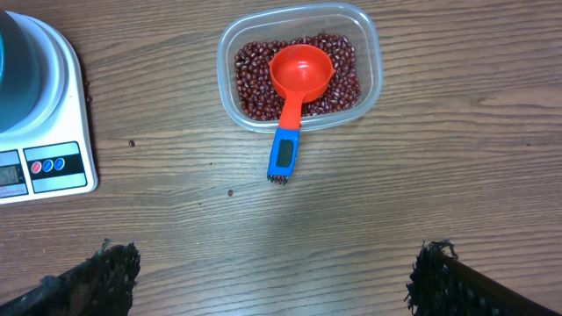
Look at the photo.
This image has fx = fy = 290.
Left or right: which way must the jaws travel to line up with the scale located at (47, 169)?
Left, as far as I can tell.
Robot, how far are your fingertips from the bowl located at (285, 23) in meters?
I'd put it at 0.259 m.
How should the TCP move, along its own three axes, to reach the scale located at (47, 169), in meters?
It's 0.279 m left, 0.084 m down and 0.228 m forward.
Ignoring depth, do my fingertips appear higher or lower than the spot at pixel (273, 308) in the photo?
The fingertips are higher in the photo.
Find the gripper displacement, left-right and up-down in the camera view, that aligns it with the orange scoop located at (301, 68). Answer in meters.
Go 0.024 m right and 0.029 m up.
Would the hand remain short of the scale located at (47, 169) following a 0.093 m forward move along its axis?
Yes.
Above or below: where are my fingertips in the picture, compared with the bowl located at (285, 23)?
The fingertips appear below the bowl located at (285, 23) in the picture.
